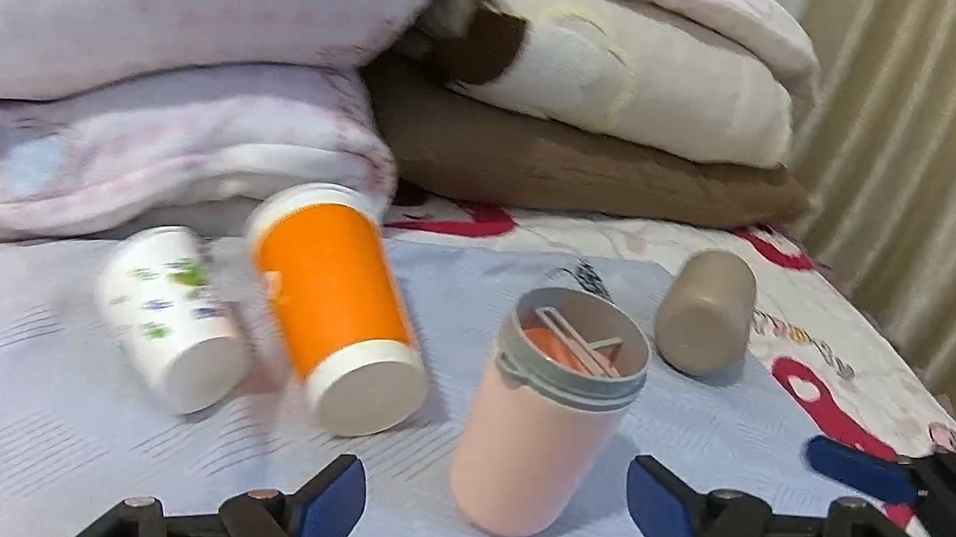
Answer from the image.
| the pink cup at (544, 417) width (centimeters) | 5.7 |
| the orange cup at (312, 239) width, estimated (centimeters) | 6.7 |
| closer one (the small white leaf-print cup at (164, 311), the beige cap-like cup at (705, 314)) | small white leaf-print cup |
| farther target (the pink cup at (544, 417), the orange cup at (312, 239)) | orange cup |
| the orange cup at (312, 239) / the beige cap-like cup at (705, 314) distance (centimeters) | 27.3 |
